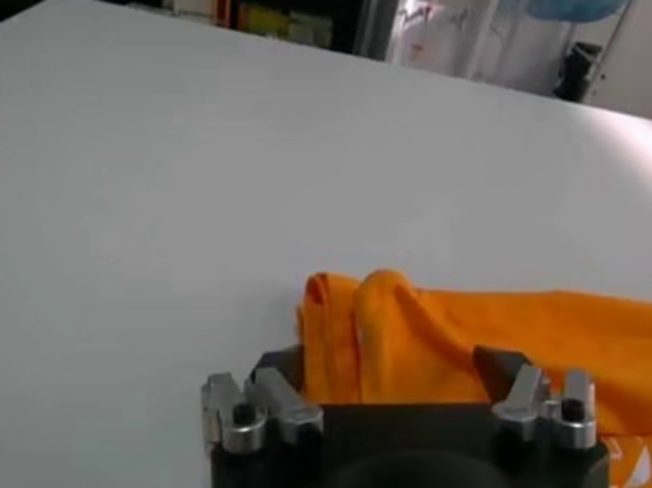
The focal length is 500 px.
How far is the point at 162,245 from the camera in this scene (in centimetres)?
27.7

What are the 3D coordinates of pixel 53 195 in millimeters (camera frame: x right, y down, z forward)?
(-154, -27, 294)

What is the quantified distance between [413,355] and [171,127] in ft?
0.828

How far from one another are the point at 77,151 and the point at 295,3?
158.0 cm

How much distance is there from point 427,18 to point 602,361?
1.395m

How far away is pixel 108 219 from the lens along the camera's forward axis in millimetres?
285

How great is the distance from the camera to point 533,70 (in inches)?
73.17

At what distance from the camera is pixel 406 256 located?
0.307 m

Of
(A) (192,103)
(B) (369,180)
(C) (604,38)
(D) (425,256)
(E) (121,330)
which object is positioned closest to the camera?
(E) (121,330)

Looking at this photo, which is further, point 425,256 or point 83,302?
point 425,256

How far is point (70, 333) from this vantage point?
0.222m

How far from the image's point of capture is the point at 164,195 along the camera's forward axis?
31.3cm

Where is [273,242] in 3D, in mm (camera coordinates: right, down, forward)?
(-30, -1, 294)

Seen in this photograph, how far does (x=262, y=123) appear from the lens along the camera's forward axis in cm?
41.5

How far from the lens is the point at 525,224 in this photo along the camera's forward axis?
1.195ft

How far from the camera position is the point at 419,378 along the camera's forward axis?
244mm

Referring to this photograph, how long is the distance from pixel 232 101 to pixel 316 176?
0.127 metres

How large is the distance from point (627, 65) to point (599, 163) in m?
1.793

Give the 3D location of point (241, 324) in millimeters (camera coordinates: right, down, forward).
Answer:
(-40, 38, 242)

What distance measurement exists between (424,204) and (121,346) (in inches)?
8.81

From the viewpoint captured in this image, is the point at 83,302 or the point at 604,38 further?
the point at 604,38

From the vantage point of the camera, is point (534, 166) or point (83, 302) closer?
point (83, 302)

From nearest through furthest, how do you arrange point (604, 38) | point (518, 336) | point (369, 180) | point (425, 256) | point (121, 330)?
point (121, 330) < point (518, 336) < point (425, 256) < point (369, 180) < point (604, 38)
